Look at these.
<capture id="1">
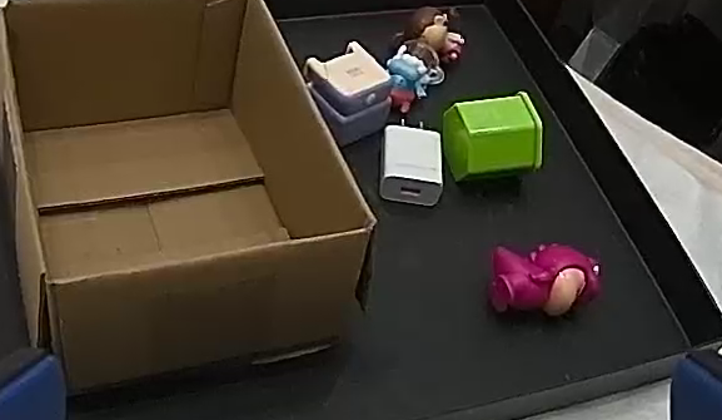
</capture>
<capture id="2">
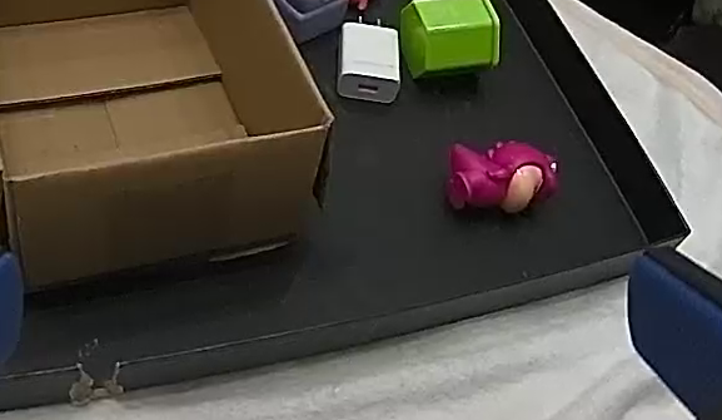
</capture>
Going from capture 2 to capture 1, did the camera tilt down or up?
up
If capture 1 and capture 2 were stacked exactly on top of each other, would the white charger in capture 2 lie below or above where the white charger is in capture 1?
above
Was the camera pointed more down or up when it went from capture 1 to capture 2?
down
